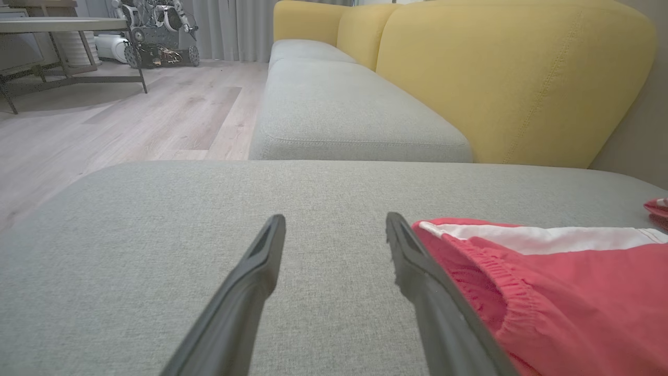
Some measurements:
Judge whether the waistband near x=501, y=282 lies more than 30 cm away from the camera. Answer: no
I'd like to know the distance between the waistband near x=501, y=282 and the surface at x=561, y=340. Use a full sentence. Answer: The surface at x=561, y=340 lies at a distance from the waistband near x=501, y=282 of about 4.0 cm.
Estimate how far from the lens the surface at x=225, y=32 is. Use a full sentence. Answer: The surface at x=225, y=32 has a depth from the camera of 304.2 cm.
